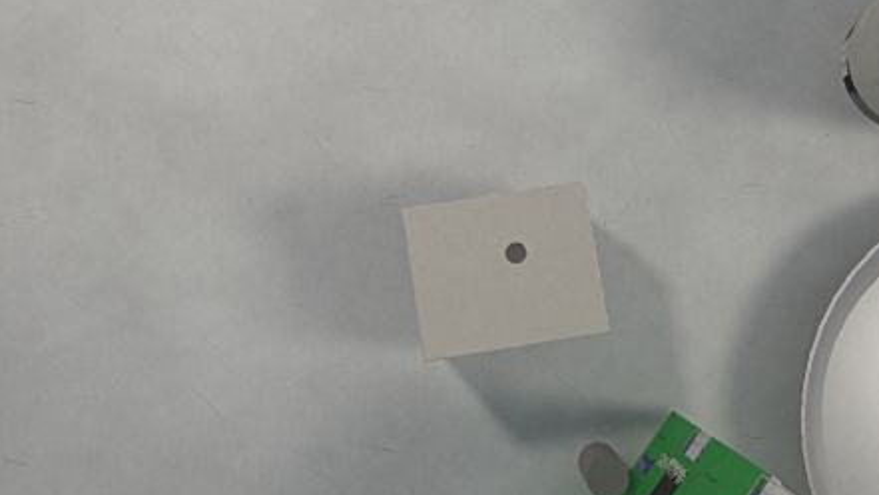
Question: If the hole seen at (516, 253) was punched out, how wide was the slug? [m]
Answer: 0.008

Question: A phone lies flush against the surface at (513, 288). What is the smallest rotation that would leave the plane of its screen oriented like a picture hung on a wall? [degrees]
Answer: 90

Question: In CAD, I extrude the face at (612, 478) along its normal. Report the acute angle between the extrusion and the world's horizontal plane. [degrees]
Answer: 90

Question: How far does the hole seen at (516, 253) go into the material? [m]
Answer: 0.007

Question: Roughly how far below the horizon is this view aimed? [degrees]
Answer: 84

